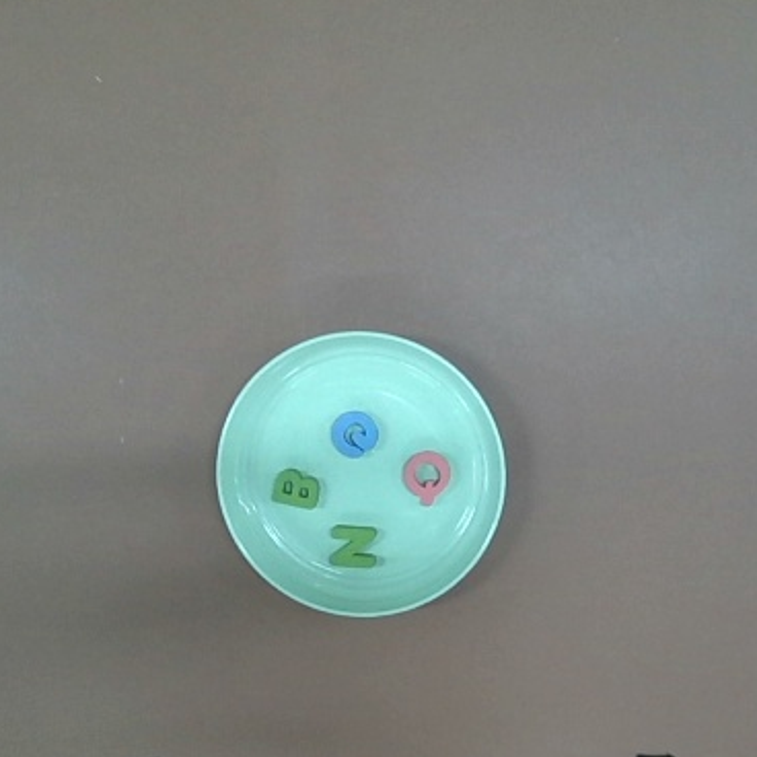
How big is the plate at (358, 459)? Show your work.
Actual size: about 19.8 cm
Edge pixels: (217, 474), (505, 474)
Apparent size = 505 - 217 = 288 px
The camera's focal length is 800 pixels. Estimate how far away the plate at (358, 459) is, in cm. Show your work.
Depth = focal length * actual size / apparent size = 800 * 19.8 / 288 = 55.0 cm
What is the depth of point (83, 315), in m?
0.56
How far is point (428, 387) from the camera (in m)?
0.55
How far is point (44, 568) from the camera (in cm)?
58.8
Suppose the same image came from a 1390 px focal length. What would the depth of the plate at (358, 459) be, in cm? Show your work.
Depth = focal length * actual size / apparent size = 1390 * 19.8 / 288 = 95.6 cm
